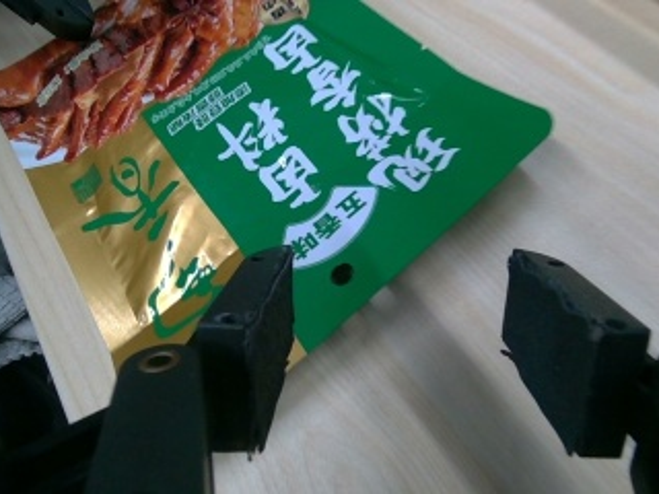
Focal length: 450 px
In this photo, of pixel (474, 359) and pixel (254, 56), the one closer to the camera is pixel (474, 359).
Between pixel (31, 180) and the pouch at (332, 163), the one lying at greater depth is pixel (31, 180).
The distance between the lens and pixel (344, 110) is 6.5 inches.
